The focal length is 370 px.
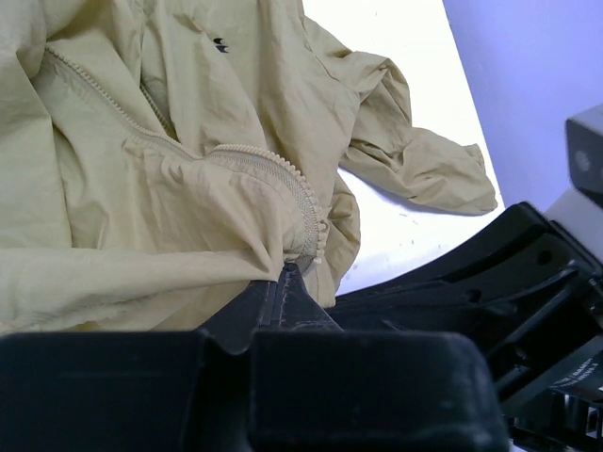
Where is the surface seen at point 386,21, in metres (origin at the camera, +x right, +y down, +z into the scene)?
(0.125, -0.283, 0.497)

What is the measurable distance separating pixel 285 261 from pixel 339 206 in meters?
0.246

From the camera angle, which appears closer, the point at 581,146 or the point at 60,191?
the point at 581,146

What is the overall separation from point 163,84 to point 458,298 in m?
0.262

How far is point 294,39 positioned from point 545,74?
0.421 metres

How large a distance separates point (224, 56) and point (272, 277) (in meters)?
0.274

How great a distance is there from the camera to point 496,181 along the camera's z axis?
591 millimetres

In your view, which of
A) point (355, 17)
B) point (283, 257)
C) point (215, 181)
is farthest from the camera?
point (355, 17)

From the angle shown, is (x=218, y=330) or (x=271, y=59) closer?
(x=218, y=330)

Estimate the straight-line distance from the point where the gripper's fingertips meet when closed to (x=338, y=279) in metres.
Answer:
0.229

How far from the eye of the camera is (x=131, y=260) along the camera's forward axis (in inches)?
6.79

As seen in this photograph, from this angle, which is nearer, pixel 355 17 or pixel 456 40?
pixel 355 17

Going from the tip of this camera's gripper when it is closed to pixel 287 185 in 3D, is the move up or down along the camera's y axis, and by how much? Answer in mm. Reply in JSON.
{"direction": "up", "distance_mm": 35}

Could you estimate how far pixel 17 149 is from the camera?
8.90 inches

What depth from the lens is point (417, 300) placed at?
0.178 metres

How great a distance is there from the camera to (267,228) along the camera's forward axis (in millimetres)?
144

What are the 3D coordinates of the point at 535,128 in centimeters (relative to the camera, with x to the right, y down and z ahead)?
(37.7, -15.8, 57.2)

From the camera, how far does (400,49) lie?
1.658 ft

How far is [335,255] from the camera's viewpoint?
0.371m

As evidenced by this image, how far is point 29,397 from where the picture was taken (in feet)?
0.102

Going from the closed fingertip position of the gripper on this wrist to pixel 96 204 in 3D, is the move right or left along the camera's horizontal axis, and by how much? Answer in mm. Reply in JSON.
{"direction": "left", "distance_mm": 120}

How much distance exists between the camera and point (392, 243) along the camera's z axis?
0.443 metres

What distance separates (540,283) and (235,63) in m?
0.294

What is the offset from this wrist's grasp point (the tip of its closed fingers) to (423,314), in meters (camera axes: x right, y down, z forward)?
(0.069, 0.025, 0.032)

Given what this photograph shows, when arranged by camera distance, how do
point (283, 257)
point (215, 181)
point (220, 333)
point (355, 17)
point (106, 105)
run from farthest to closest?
point (355, 17), point (106, 105), point (215, 181), point (283, 257), point (220, 333)

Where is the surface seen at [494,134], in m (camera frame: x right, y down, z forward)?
(0.337, -0.162, 0.620)

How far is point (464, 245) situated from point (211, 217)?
12.7 centimetres
